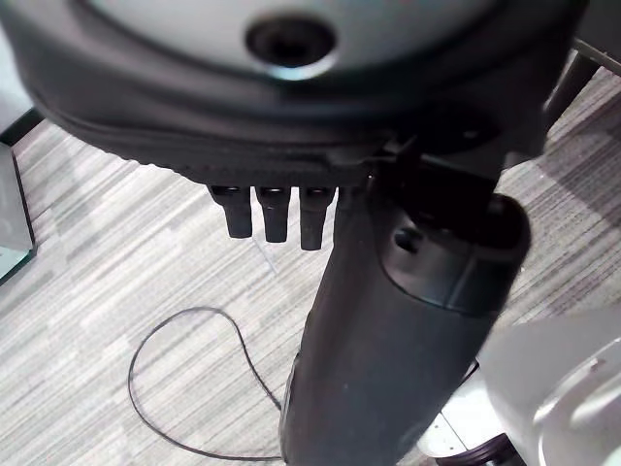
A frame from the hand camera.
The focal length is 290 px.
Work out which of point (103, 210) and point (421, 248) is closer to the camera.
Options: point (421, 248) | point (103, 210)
point (421, 248)
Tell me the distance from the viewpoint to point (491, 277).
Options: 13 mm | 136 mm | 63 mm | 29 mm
63 mm
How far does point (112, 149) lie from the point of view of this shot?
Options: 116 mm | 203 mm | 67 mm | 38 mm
67 mm
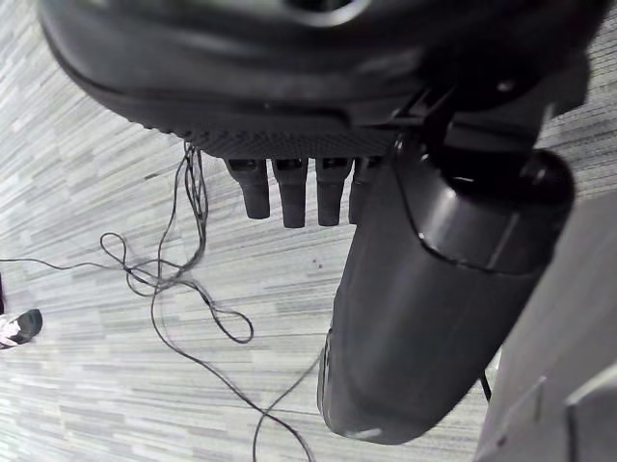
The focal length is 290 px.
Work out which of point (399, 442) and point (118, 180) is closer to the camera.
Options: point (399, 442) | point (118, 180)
point (399, 442)
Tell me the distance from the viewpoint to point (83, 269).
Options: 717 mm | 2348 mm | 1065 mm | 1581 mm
1065 mm
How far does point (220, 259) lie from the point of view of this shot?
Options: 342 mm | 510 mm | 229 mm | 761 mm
761 mm
